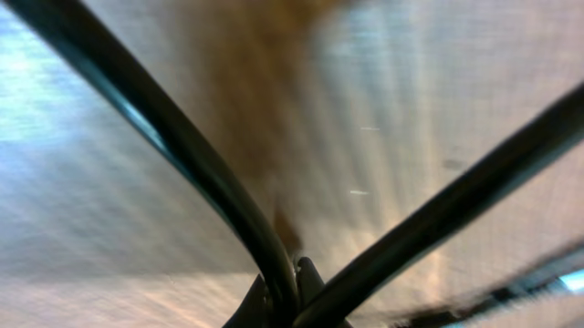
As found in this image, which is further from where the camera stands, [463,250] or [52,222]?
[463,250]

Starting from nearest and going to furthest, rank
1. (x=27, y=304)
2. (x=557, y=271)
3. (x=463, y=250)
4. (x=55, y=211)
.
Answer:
(x=55, y=211)
(x=27, y=304)
(x=463, y=250)
(x=557, y=271)

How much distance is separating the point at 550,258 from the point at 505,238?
44mm

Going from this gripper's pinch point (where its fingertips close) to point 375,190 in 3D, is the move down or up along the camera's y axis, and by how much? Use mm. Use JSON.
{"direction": "up", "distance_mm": 26}

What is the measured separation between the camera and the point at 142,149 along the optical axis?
64 mm

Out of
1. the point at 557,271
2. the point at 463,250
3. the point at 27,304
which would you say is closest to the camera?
the point at 27,304

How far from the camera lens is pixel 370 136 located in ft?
0.24

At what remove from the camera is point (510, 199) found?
99 millimetres

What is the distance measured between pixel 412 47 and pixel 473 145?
3.7 cm

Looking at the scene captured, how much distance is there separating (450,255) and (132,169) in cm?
11.7

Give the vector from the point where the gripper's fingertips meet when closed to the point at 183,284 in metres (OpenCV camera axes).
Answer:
(-0.036, 0.007, 0.004)

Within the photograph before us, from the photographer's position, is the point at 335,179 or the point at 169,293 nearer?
the point at 335,179

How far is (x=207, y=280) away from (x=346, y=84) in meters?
0.08

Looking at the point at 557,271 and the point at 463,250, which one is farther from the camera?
the point at 557,271

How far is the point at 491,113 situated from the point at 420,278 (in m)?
0.08

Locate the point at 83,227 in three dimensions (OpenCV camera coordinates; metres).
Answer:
(-0.054, 0.016, 0.076)

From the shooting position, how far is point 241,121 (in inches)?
2.48

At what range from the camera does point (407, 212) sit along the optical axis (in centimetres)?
9.5

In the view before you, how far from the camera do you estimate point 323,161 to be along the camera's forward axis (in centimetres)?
7.5

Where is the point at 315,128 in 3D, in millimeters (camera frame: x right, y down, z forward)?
(5, -8, 68)

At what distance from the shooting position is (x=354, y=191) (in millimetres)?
84

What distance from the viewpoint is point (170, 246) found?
0.09 meters

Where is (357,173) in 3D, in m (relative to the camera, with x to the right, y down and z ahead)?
(0.017, 0.002, 0.080)

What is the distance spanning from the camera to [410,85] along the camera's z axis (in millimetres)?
65

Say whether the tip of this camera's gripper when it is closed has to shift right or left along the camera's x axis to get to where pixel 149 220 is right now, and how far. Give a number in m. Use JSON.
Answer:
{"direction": "left", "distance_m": 0.037}

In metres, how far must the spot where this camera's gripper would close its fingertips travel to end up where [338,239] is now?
0.02

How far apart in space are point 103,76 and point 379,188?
0.231 feet
